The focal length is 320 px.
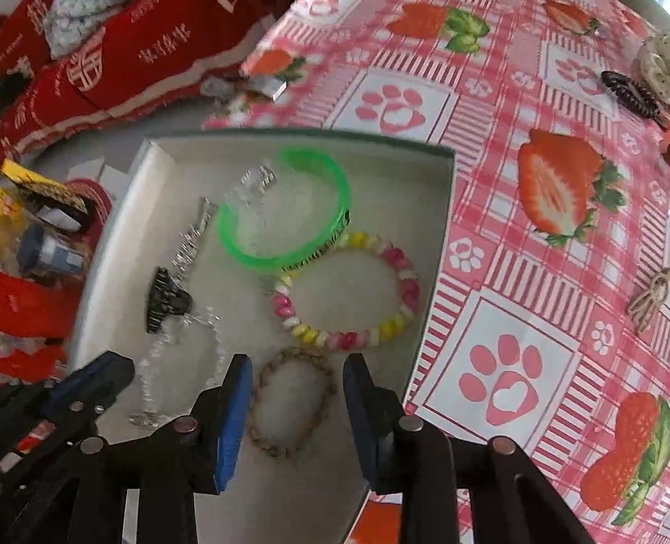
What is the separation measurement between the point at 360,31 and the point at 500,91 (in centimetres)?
13.1

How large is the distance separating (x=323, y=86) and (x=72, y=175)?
1238mm

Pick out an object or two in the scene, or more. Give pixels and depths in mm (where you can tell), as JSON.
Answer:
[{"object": "braided tan bracelet", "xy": [294, 402]}, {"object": "green bangle", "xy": [289, 209]}, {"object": "clear crystal bracelet", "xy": [180, 360]}, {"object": "white box", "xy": [112, 241], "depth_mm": 185}, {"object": "strawberry tablecloth", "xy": [512, 293], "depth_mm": 149}, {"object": "pink-yellow bead bracelet", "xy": [346, 287]}]

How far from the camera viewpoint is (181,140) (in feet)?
0.624

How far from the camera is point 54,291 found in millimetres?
398

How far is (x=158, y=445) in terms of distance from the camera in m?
0.063

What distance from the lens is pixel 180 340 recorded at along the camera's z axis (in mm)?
178

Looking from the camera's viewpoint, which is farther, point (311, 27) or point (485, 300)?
point (311, 27)

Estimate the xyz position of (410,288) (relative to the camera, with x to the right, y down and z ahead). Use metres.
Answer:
(0.037, 0.008, 0.155)

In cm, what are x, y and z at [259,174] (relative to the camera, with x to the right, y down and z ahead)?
(-4.5, -6.0, 18.5)

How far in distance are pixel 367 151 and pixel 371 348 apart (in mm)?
100

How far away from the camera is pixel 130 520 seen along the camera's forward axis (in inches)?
5.74

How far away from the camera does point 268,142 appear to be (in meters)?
0.174

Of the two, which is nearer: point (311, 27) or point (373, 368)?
point (373, 368)

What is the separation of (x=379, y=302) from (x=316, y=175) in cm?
8.2

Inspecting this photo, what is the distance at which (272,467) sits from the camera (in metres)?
0.148

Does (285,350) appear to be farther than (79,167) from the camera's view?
No

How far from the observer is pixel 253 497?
0.477 feet
